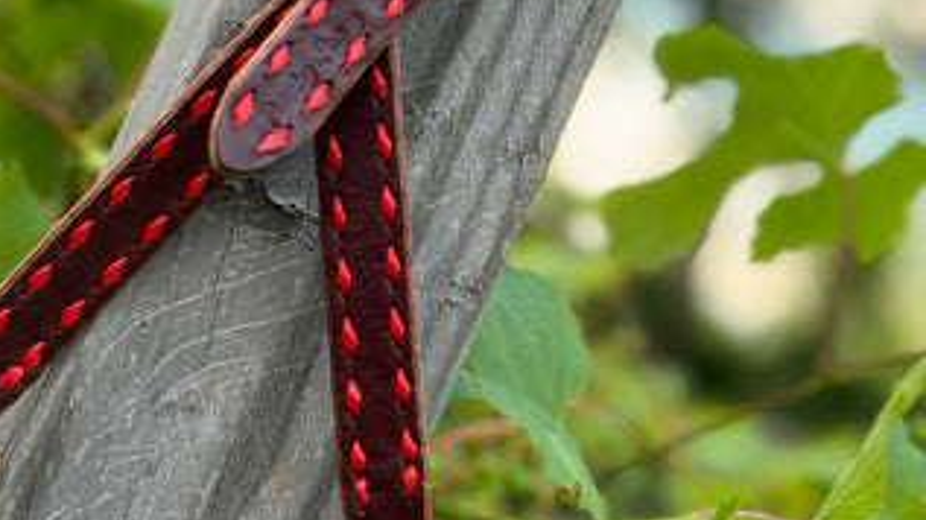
Operator: What is the depth value of the grape leaf @ <775, 135>?
Robot: About 61.7 centimeters
